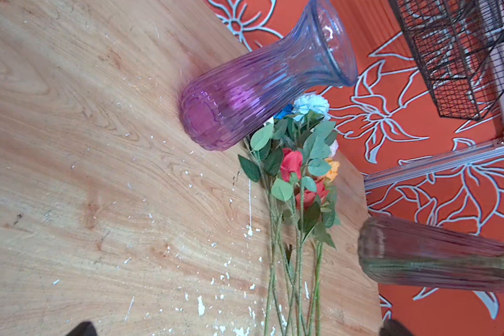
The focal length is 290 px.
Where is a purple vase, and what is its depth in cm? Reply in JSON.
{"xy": [243, 92], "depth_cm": 35.6}
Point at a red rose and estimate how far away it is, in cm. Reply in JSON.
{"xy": [292, 157], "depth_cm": 50.7}
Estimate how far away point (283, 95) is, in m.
0.351
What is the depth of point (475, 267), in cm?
36.5
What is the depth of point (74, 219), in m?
0.278
